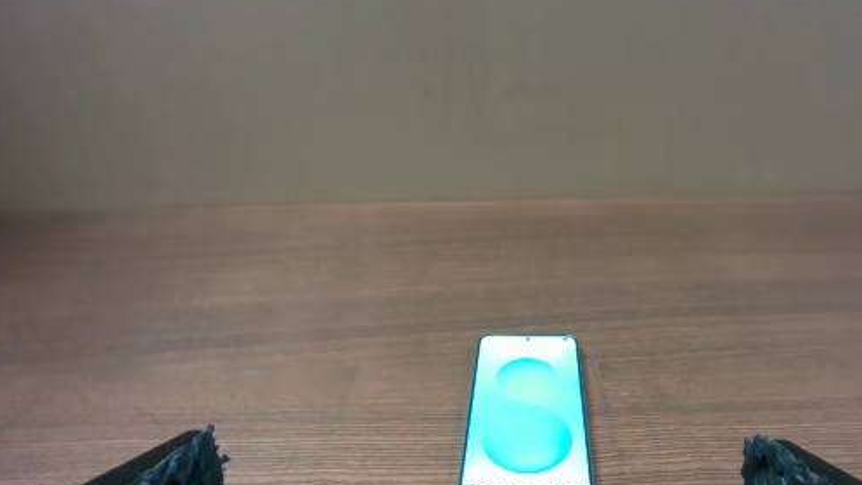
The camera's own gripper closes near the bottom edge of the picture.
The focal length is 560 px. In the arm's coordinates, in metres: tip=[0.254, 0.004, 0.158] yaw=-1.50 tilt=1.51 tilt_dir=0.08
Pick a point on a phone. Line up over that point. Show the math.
Phone: pixel (525, 473)
Going straight down, the gripper lands: below the picture
Offset right in the picture: about 0.014 m
Offset up in the picture: about 0.135 m
Picture right, in the arm's axes = (cos(yaw), sin(yaw)) = (cos(-1.50), sin(-1.50)) = (0.071, -0.997)
Picture up, in the arm's axes = (-sin(yaw), cos(yaw)) = (0.997, 0.071)
Move = offset right * picture right + offset up * picture up = 0.014 * (0.071, -0.997) + 0.135 * (0.997, 0.071) = (0.136, -0.004) m
New position = tip + move = (0.254, 0.004) + (0.136, -0.004) = (0.390, 0.000) m
Length of the move = sqrt(0.136^2 + (-0.004)^2) = 0.136 m
Already lined up (within 0.02 m)? 0.136 >= 0.02, so no
